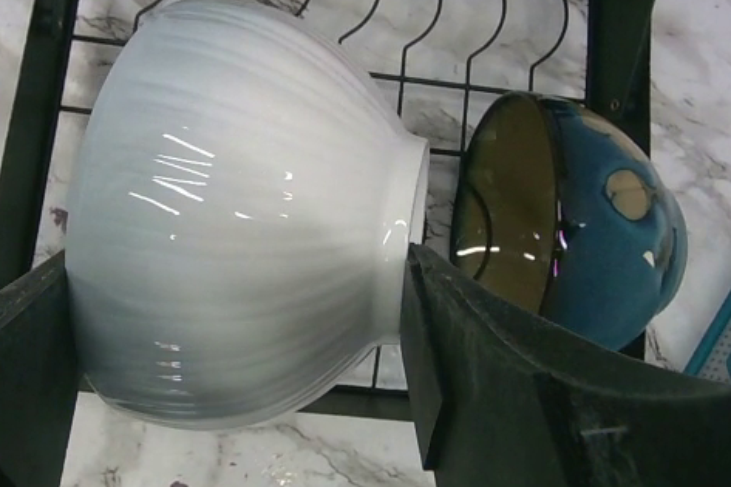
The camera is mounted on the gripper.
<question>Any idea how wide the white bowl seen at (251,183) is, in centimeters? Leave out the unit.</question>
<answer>7.2</answer>
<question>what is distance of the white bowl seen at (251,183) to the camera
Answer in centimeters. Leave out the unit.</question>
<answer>12.0</answer>
